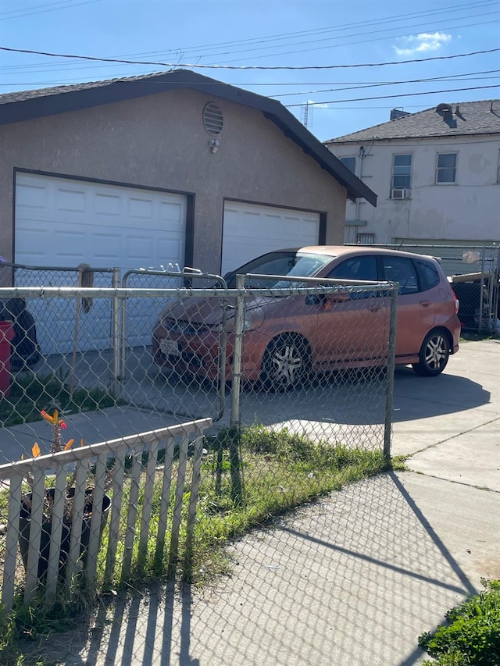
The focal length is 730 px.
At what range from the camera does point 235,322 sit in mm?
5648

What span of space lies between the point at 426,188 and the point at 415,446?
2188 cm

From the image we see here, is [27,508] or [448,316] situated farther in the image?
[448,316]

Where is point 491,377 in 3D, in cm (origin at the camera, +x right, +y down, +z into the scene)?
(344, 63, 1038)

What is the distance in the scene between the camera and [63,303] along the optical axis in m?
9.74

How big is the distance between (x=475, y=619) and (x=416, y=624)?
270 mm

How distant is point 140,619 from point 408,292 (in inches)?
271

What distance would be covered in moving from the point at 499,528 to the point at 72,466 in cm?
298

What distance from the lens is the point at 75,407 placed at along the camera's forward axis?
7.12 m

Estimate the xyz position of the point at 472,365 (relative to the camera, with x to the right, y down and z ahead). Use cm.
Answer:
(350, 50, 1149)

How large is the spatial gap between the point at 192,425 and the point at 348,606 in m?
1.17

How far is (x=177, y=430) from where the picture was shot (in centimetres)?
363

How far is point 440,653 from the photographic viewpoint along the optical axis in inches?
125

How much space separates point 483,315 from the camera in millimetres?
16062

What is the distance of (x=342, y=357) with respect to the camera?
25.1ft

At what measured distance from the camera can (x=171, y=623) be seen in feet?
10.7

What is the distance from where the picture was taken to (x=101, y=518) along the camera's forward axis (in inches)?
136

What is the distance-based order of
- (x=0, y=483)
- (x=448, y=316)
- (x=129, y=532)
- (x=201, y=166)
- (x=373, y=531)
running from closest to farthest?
(x=0, y=483)
(x=129, y=532)
(x=373, y=531)
(x=448, y=316)
(x=201, y=166)

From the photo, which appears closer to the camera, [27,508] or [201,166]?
[27,508]

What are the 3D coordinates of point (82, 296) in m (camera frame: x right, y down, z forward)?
(-0.76, -0.17, 3.29)

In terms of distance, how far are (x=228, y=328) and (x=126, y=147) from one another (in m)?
4.33

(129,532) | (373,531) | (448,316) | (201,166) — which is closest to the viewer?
(129,532)
